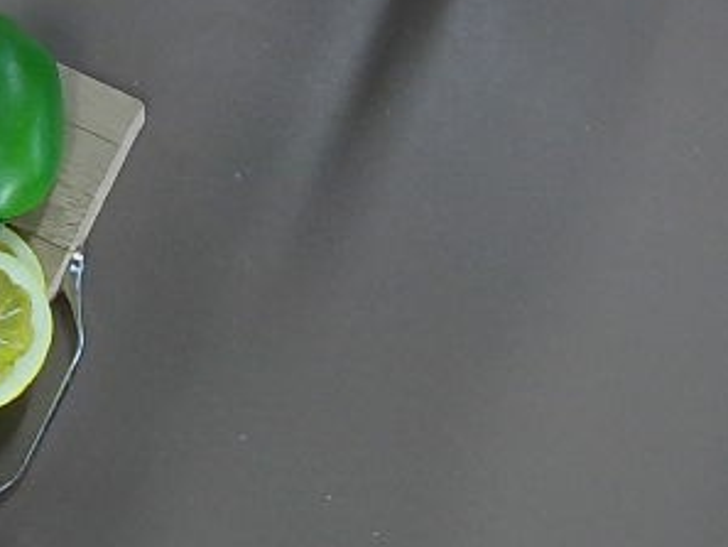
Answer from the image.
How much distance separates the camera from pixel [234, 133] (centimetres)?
About 44.8 centimetres

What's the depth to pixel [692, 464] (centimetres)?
About 45.5 centimetres

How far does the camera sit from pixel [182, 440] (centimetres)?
About 42.0 centimetres

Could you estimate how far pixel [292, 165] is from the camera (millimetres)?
About 450 millimetres

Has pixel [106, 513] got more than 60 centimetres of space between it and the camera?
No

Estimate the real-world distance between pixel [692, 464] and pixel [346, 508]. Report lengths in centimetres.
About 14.0 centimetres

